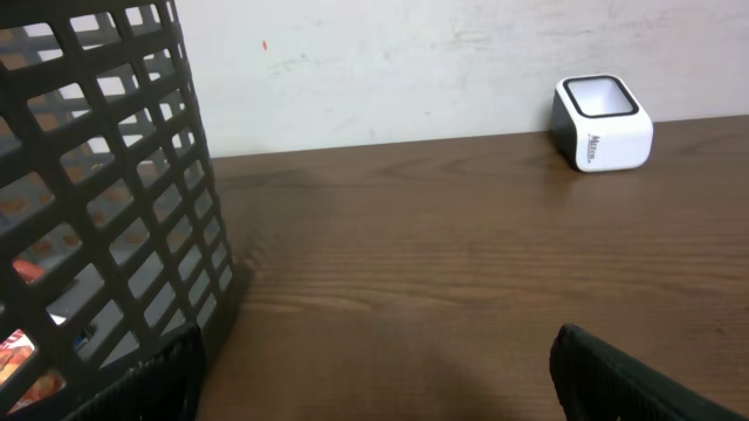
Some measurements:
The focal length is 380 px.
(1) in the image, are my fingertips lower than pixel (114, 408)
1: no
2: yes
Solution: 1
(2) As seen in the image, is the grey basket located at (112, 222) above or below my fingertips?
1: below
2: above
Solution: 2
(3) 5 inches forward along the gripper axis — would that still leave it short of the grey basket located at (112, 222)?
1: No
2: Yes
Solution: 1
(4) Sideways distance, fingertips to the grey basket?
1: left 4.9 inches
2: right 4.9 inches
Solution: 1
